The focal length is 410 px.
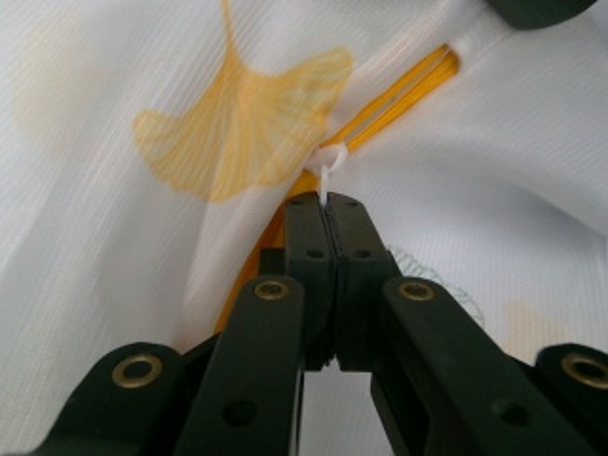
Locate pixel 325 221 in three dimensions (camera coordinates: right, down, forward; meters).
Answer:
(0.005, -0.001, 0.091)

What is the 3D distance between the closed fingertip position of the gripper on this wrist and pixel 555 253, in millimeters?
76

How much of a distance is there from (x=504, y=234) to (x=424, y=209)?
0.025 metres

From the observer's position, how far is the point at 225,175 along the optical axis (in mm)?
102

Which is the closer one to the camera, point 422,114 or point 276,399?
point 276,399

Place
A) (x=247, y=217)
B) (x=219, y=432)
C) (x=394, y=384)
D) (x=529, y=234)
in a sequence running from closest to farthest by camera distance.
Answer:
(x=219, y=432), (x=394, y=384), (x=247, y=217), (x=529, y=234)

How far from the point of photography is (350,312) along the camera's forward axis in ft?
0.247

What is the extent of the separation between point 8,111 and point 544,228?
16.4 centimetres

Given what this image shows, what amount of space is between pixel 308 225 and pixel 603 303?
10.8 centimetres

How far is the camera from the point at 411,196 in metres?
0.117

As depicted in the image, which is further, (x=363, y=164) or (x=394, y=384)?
(x=363, y=164)

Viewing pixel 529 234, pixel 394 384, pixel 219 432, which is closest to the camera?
pixel 219 432

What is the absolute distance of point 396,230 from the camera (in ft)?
0.371

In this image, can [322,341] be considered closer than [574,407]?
No

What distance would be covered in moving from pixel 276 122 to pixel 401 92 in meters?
0.035

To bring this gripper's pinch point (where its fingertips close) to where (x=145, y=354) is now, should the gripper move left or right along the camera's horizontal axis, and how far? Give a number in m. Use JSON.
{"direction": "left", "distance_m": 0.029}

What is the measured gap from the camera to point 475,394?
0.152ft

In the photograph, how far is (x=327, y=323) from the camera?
0.252 ft

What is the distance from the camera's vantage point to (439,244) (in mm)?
115

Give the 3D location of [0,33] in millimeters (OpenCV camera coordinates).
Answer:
(-94, -60, 124)

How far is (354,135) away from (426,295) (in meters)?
0.057

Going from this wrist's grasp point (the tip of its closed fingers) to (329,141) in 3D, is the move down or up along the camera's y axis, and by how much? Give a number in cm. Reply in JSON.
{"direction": "up", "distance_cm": 2.5}

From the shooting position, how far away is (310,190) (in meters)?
0.108

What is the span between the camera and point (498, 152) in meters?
0.118

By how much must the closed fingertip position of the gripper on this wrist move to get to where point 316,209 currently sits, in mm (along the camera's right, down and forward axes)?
(-4, -6, -16)

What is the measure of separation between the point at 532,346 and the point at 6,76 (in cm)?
18.0

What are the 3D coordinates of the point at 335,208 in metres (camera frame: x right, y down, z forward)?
(0.007, -0.005, 0.096)
